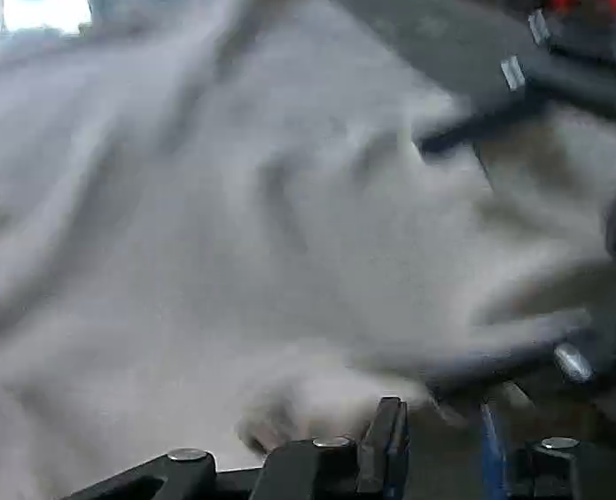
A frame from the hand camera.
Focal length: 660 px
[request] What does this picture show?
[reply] A blurry close-up of a large, rumpled pale cloth with dark gripper parts along the bottom and right side.
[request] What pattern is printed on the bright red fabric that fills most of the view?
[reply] The fabric is pale greyish-white and looks plain, not red.
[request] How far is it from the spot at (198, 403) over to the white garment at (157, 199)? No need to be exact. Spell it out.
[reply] Four inches.
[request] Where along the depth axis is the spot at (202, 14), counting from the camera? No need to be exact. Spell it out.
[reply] Fifteen inches.
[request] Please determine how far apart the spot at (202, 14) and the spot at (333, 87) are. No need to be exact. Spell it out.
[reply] Four inches.
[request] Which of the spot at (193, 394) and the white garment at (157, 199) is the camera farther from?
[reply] The white garment at (157, 199).
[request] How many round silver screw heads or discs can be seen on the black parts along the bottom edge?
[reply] There are three.
